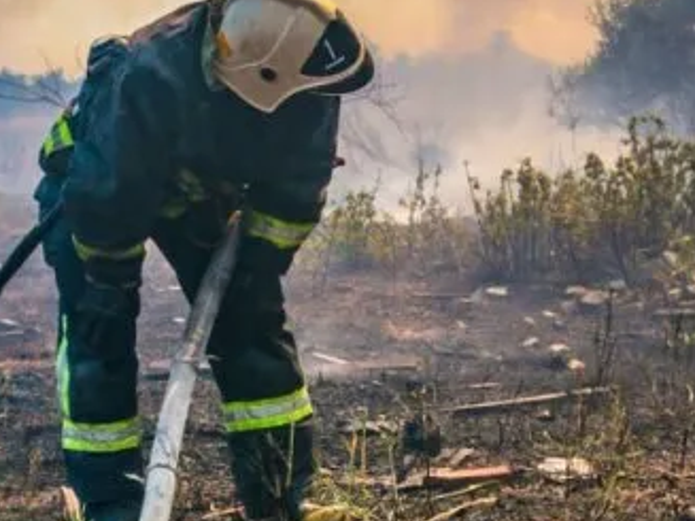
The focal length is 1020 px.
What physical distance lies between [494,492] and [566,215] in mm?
5249

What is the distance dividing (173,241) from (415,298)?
17.0ft

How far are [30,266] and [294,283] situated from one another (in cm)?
332

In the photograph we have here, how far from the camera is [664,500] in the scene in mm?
3136

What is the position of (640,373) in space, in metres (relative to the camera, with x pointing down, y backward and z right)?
(0.56, -5.27, 1.43)

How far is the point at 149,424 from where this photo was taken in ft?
14.8

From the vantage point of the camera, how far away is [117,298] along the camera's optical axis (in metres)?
2.95

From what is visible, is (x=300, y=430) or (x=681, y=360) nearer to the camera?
(x=300, y=430)

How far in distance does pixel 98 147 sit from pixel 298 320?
4.82 metres

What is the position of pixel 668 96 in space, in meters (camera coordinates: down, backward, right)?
(-4.16, -27.21, 8.04)

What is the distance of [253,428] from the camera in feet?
10.0

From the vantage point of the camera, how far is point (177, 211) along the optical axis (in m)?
3.10

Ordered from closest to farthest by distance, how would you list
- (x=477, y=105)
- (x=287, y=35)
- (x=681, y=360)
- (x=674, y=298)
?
(x=287, y=35), (x=681, y=360), (x=674, y=298), (x=477, y=105)

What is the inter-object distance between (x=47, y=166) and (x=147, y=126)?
66cm

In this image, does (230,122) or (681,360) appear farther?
(681,360)

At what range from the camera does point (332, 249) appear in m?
9.76

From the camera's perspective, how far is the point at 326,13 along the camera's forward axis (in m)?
2.86

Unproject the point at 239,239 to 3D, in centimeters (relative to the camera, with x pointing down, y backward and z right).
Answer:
(-7, -312, -33)

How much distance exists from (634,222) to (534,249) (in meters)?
0.81

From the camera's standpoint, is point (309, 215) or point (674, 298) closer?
point (309, 215)

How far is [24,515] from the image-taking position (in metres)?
3.25

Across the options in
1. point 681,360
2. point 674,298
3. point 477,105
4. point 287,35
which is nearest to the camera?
point 287,35

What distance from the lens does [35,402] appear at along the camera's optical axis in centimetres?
500
